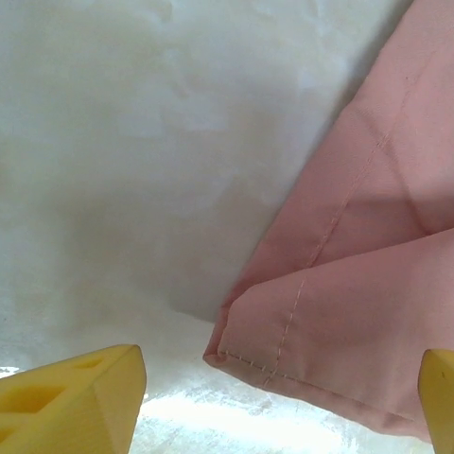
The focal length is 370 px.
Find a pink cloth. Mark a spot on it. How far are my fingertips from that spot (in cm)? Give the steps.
Where the fingertips would meet: pixel (282, 365), depth ≈ 9.4 cm
Pink cloth: pixel (429, 229), depth ≈ 14.2 cm
Forward = object depth - fingertip depth = 14.2 - 9.4 = 4.8 cm
Right of the fingertips ≈ 5.7 cm
Down from the fingertips ≈ -3.5 cm
Distance = √(forward² + right² + down²) = √(4.8² + 5.7² + (-3.5)²) = 8.2 cm
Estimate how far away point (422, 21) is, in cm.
13.6
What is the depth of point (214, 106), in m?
0.12
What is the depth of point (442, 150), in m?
0.14
